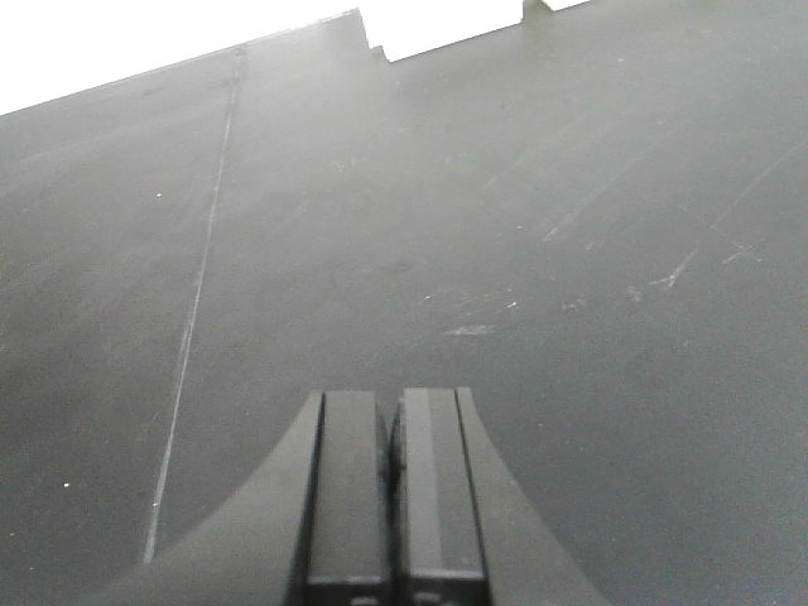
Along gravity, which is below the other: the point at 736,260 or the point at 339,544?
It's the point at 736,260.
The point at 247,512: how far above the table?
Its height is 15.2cm.
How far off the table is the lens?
It's 21.9cm up.
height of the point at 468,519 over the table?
It's 14.3cm up.
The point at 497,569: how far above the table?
It's 14.8cm up.
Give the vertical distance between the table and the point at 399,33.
Its height is 2.2cm.
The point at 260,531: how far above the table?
It's 15.4cm up.
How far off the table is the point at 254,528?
It's 15.4cm up.
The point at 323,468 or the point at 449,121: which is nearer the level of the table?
It's the point at 449,121.
